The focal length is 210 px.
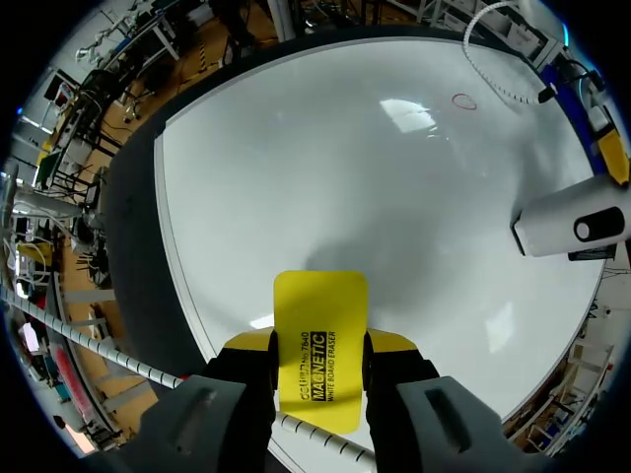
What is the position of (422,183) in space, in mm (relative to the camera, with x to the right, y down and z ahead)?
(87, -49, 159)

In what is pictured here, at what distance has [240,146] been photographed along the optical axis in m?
0.176

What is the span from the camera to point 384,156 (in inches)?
6.45

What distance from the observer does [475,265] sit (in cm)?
14.7

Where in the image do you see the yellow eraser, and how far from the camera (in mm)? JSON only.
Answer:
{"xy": [319, 305], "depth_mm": 95}

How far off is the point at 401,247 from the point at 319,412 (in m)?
0.129

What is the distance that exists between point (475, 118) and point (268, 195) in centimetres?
25.0

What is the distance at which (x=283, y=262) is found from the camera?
16.1 centimetres

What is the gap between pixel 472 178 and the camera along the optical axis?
15.5cm

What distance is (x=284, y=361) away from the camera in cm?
9.1

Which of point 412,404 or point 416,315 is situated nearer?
point 412,404

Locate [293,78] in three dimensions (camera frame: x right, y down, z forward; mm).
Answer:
(-31, -187, 183)

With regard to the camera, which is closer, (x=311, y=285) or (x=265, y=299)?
(x=311, y=285)

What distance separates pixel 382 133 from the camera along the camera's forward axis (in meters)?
0.166

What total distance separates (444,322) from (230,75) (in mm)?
376

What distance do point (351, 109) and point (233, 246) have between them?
169 millimetres

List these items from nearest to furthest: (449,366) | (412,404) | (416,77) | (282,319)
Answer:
(412,404), (282,319), (449,366), (416,77)

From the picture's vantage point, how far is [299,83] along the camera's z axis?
181 mm
